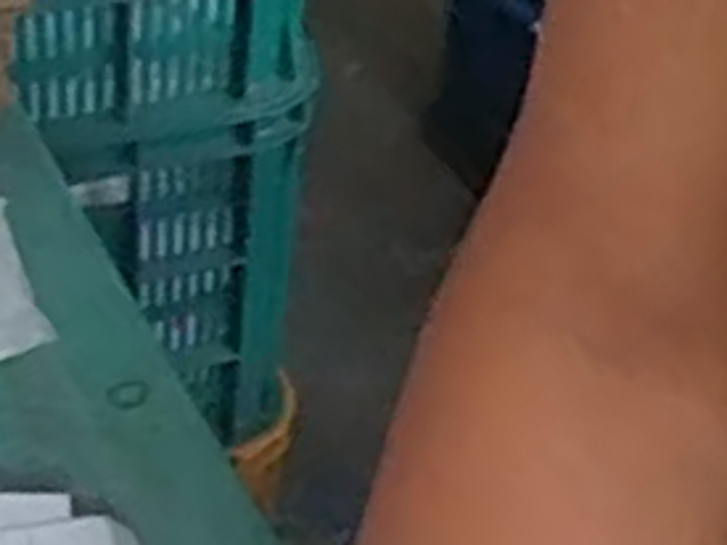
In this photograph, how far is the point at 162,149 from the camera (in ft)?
3.072

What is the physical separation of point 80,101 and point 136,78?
0.036 m

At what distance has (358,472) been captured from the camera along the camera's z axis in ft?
5.213

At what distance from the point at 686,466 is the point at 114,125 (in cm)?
62.6

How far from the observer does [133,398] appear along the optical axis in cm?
57.9

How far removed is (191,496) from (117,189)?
0.432 meters

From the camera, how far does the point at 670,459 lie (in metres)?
0.343

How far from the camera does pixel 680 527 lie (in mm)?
346

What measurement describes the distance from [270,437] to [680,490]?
0.821 m

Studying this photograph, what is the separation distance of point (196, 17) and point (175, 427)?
382 millimetres

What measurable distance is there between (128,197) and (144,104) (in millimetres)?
65

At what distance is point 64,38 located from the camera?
86.6cm

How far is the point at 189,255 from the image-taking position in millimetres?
1002

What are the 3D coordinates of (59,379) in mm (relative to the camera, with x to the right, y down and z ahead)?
(-116, 41, 585)

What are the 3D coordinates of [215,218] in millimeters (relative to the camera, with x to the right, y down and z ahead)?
(-95, -35, 990)

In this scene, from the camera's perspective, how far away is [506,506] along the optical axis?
33.9 cm

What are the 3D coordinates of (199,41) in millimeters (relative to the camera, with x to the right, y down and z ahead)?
(-96, -136, 903)

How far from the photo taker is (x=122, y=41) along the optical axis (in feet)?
2.896
